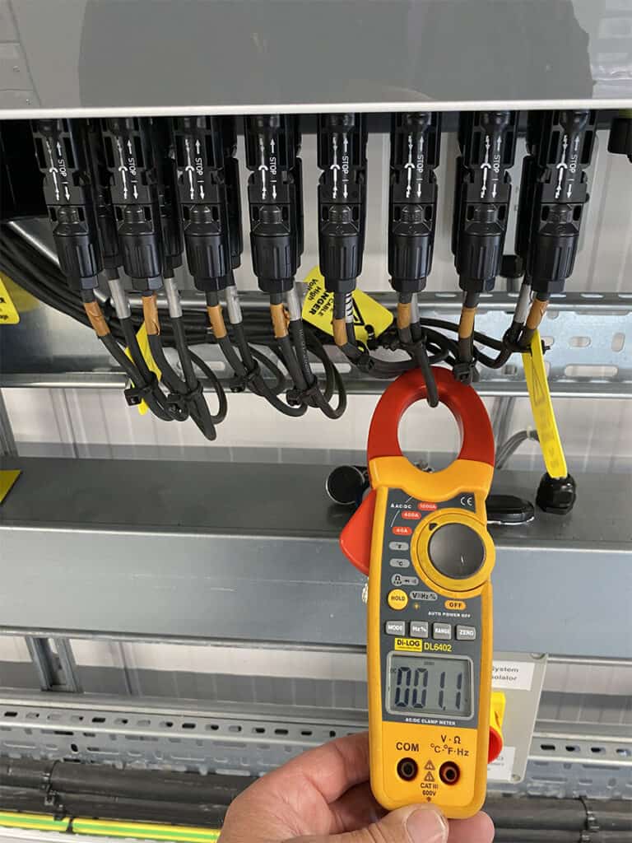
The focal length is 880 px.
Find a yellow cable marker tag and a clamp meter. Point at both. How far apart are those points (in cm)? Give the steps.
Yellow cable marker tag: at (545, 409), depth ≈ 44.5 cm
Clamp meter: at (428, 607), depth ≈ 45.1 cm
Gap in the image plane ≈ 11.7 cm
Depth gap = 45.1 − 44.5 = 0.6 cm
Total distance = √(gap in the image plane² + depth gap²) = √(11.7² + 0.6²) = 11.7 cm
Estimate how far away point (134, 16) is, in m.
0.318
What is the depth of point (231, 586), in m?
0.550
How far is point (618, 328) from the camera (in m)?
0.544
